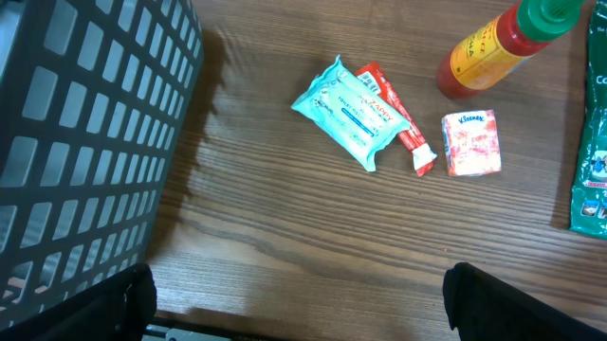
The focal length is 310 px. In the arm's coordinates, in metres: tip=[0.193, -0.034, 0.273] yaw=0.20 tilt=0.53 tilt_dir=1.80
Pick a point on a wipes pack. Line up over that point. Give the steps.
Wipes pack: at (338, 103)
Where the gripper would land: (307, 214)
Offset right in the picture ≈ 0.035 m
Offset up in the picture ≈ 0.132 m
Picture right, in the arm's axes = (cos(yaw), sin(yaw)) = (cos(0.20), sin(0.20)) = (0.980, 0.199)
Picture up, in the arm's axes = (-sin(yaw), cos(yaw)) = (-0.199, 0.980)
Move = offset right * picture right + offset up * picture up = 0.035 * (0.980, 0.199) + 0.132 * (-0.199, 0.980) = (0.008, 0.136) m
New position = tip + move = (0.193, -0.034) + (0.008, 0.136) = (0.201, 0.102) m
Length of the move = sqrt(0.008^2 + 0.136^2) = 0.136 m
Lined up already (within 0.02 m)? 0.136 >= 0.02, so no
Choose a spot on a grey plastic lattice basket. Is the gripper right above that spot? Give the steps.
Grey plastic lattice basket: at (101, 57)
Where the gripper would land: (307, 214)
Offset right in the picture ≈ -0.128 m
Offset up in the picture ≈ 0.111 m
Picture right, in the arm's axes = (cos(yaw), sin(yaw)) = (cos(0.20), sin(0.20)) = (0.980, 0.199)
Picture up, in the arm's axes = (-sin(yaw), cos(yaw)) = (-0.199, 0.980)
Move = offset right * picture right + offset up * picture up = -0.128 * (0.980, 0.199) + 0.111 * (-0.199, 0.980) = (-0.148, 0.083) m
New position = tip + move = (0.193, -0.034) + (-0.148, 0.083) = (0.045, 0.049) m
Length of the move = sqrt((-0.148)^2 + 0.083^2) = 0.170 m
Lined up (within 0.02 m)? 0.170 >= 0.02, so no
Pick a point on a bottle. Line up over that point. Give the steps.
Bottle: at (491, 52)
Where the gripper would land: (307, 214)
Offset right in the picture ≈ 0.169 m
Offset up in the picture ≈ 0.158 m
Picture right, in the arm's axes = (cos(yaw), sin(yaw)) = (cos(0.20), sin(0.20)) = (0.980, 0.199)
Picture up, in the arm's axes = (-sin(yaw), cos(yaw)) = (-0.199, 0.980)
Move = offset right * picture right + offset up * picture up = 0.169 * (0.980, 0.199) + 0.158 * (-0.199, 0.980) = (0.134, 0.188) m
New position = tip + move = (0.193, -0.034) + (0.134, 0.188) = (0.327, 0.154) m
Length of the move = sqrt(0.134^2 + 0.188^2) = 0.231 m
Lined up already (within 0.02 m)? 0.231 >= 0.02, so no
